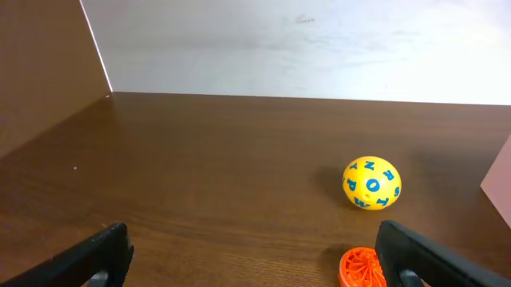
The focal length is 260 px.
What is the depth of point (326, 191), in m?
0.354
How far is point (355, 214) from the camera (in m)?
0.317
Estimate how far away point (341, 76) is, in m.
0.575
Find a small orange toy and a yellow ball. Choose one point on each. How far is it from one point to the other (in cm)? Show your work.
Small orange toy: pixel (361, 273), depth ≈ 23.0 cm
Yellow ball: pixel (371, 178), depth ≈ 28.6 cm
Gap in the image plane ≈ 8.5 cm
Depth gap = 28.6 - 23.0 = 5.6 cm
Total distance = √(gap in the image plane² + depth gap²) = √(8.5² + 5.6²) = 10.2 cm
